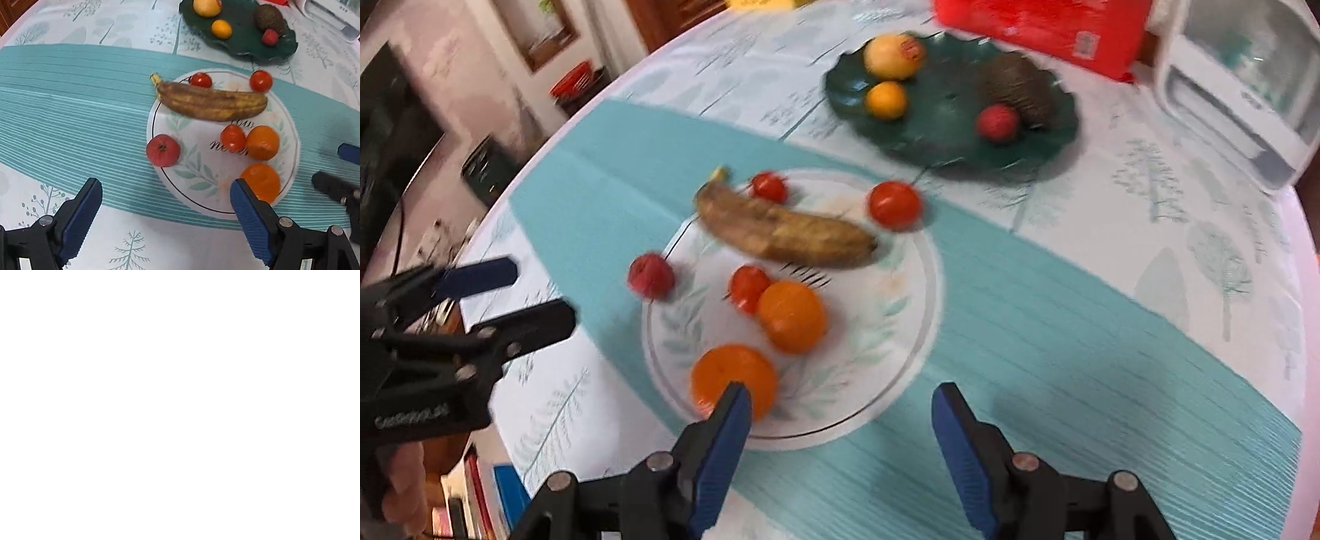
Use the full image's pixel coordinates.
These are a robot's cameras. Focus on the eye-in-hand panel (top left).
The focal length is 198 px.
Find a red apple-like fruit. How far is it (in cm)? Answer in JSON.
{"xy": [162, 150], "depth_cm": 19.0}
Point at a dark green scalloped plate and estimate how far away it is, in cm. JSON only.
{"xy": [248, 40], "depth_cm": 30.7}
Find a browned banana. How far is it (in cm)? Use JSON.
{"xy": [211, 104], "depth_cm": 21.2}
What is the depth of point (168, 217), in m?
0.19
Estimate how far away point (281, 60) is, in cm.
29.8
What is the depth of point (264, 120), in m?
0.24
